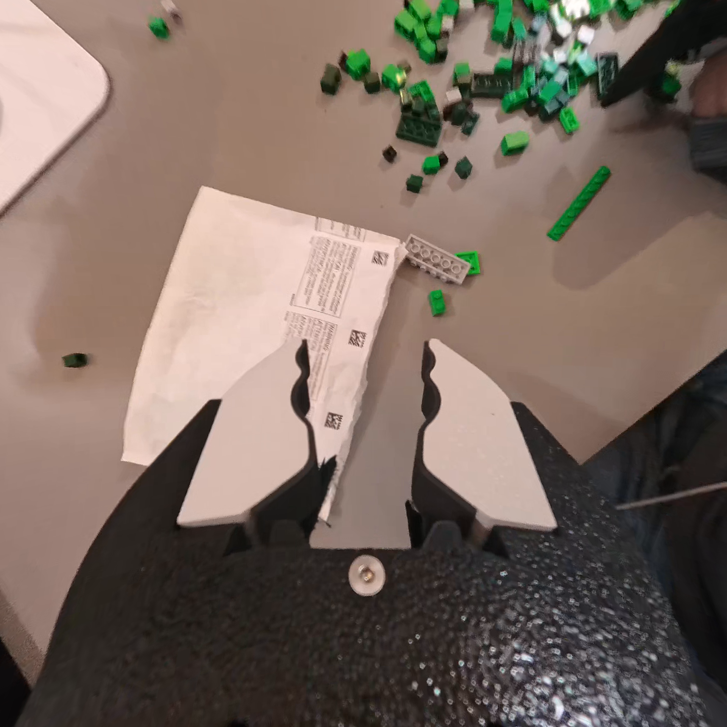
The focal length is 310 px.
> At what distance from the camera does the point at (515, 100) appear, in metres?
0.222 metres
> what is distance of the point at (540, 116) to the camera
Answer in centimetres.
22.7 centimetres
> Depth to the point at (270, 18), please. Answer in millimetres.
241 millimetres
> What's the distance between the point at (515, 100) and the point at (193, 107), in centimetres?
24.4 centimetres
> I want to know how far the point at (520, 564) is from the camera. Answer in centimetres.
5.4 centimetres
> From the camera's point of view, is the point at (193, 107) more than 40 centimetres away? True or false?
False
